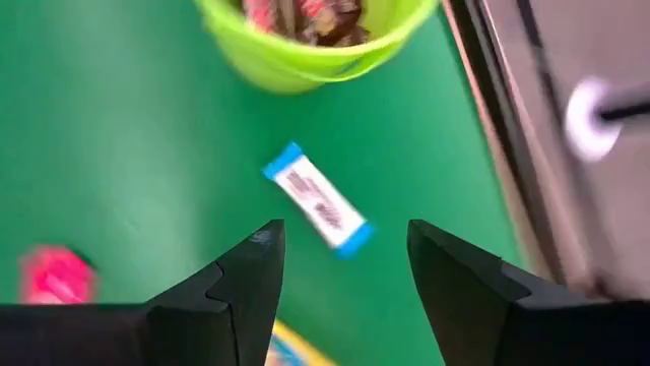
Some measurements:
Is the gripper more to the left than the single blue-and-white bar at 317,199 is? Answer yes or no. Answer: No
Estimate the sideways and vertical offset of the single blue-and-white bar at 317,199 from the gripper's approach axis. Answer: Left 0.6 inches; down 1.8 inches
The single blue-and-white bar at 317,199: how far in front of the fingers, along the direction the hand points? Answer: 5.4 inches
